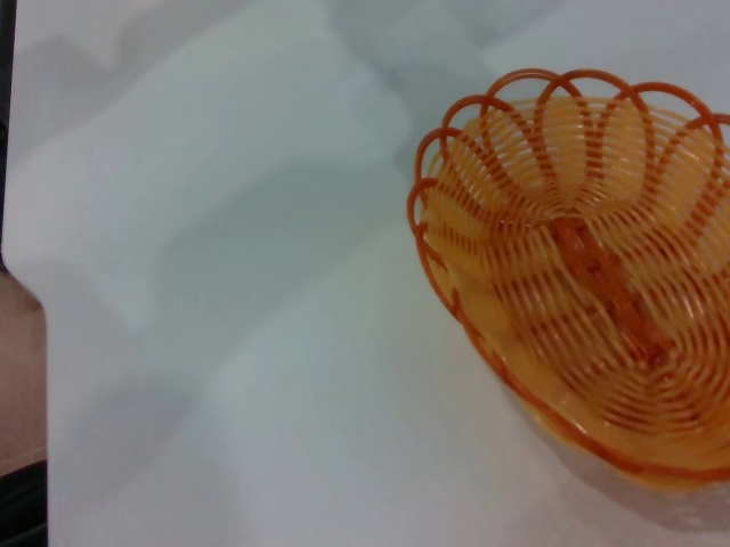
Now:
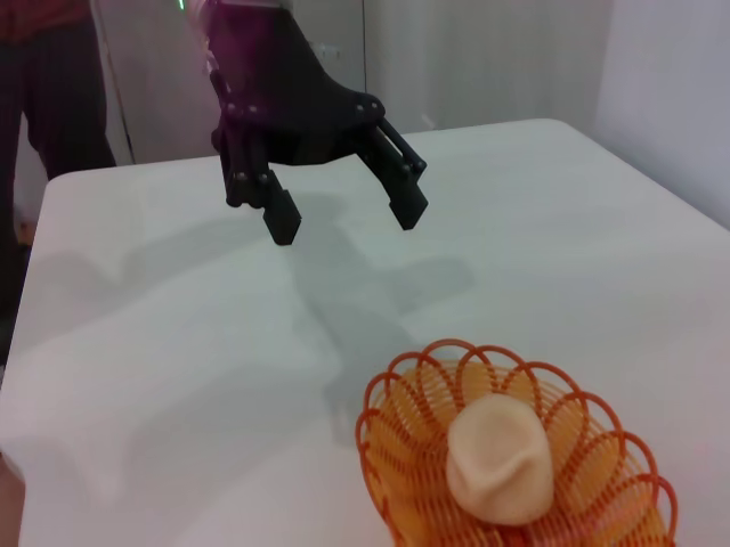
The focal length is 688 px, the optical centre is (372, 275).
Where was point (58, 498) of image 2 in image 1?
[82, 324]
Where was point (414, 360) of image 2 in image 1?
[477, 107]
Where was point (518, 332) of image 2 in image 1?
[612, 50]
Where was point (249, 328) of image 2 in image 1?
[270, 98]
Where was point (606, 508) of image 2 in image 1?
out of view
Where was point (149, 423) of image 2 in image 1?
[171, 227]
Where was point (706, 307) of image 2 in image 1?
out of view
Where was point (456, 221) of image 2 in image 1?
out of view
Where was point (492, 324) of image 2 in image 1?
[576, 45]
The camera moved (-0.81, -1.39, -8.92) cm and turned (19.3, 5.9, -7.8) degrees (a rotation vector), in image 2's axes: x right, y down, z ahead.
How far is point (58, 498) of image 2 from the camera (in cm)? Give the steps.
In image 1: (82, 324)
Lens distortion: small
Corrected for the turn = (82, 324) rotated by (-19.3, -5.9, 7.8) degrees = (-55, 529)
Parallax in x = -55 - 58 = -113 px
Pixels from centre = -55 - 372 = -427 px
Depth = (focal length * move right - pixels from centre * move ahead) / parallax = (688 * (-0.81) - (-427) * (-8.92)) / (-113) = (-557.28 - 3808.84) / (-113) = -4366.12 / (-113) = 38.6 cm
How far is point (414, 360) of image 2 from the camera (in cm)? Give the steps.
In image 1: (477, 107)
Lens distortion: small
Corrected for the turn = (477, 107) rotated by (-19.3, -5.9, 7.8) degrees = (409, 353)
Parallax in y = 353 - 360 = -7 px, too small to triangulate
Depth ≈ 43.5 cm
